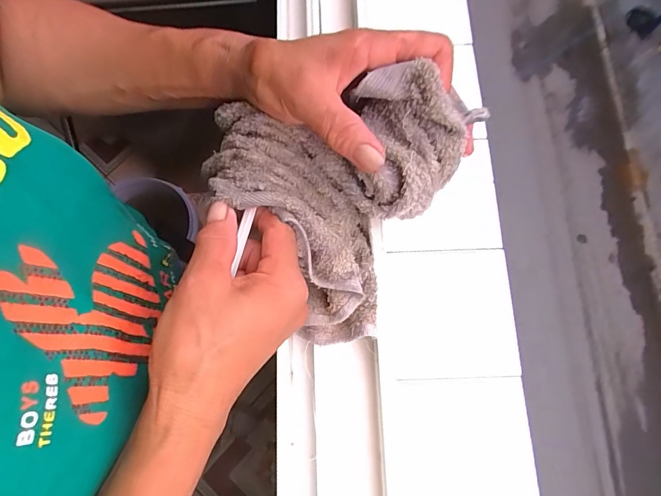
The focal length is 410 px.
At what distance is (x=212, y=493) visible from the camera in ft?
3.597

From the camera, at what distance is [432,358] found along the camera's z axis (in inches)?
12.30

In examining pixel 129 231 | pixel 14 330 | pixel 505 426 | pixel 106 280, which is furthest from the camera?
pixel 505 426

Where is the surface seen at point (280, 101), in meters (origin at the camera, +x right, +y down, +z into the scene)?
(-0.029, -0.084, 0.236)

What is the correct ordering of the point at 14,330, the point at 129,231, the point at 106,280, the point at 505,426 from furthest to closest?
the point at 505,426, the point at 129,231, the point at 106,280, the point at 14,330

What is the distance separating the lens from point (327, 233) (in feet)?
0.841

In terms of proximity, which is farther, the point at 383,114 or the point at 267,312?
the point at 383,114

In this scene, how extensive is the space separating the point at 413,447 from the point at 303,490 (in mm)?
84

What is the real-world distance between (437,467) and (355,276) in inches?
6.17

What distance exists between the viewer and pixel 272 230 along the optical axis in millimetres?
251

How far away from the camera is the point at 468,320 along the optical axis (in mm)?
323

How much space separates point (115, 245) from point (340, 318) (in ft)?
0.487

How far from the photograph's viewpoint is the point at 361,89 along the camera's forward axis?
23.9cm

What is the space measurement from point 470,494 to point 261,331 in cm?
20.5

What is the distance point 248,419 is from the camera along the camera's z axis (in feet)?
3.590

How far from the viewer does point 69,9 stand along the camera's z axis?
0.284 metres

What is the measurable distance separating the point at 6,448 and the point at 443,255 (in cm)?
28.9

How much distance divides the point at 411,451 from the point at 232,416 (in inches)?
37.33

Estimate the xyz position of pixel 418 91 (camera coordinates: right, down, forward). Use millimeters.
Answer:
(50, -89, 232)

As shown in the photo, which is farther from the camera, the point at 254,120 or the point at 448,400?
the point at 448,400

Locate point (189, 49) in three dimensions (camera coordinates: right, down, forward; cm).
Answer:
(-9.1, -12.8, 26.4)

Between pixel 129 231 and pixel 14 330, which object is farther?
pixel 129 231

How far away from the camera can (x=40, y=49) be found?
290 mm
